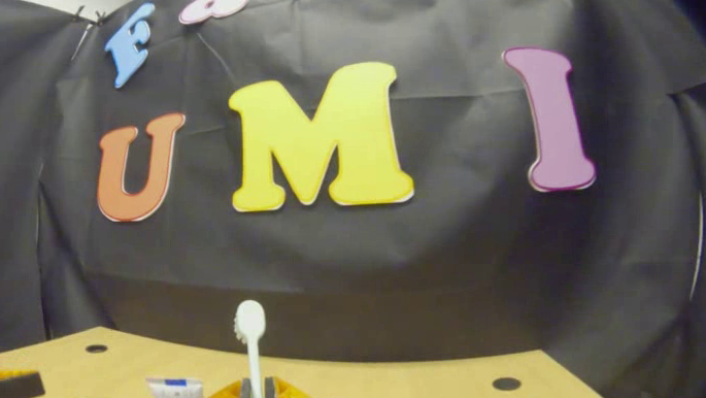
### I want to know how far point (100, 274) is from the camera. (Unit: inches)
approx. 27.1 in

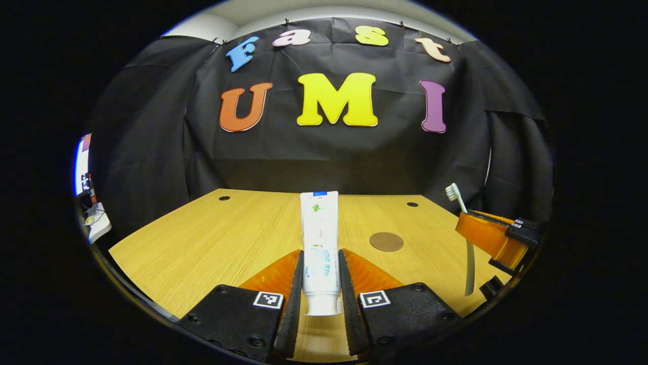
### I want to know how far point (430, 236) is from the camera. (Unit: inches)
approx. 14.1 in

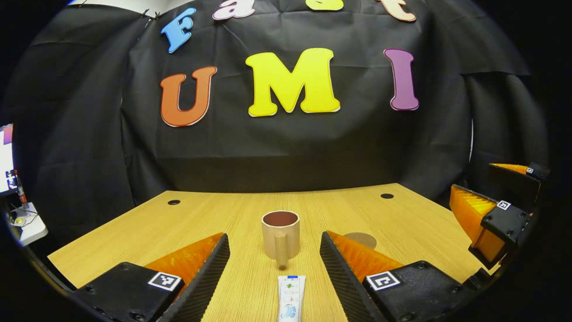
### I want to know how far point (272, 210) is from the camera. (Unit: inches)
approx. 22.1 in

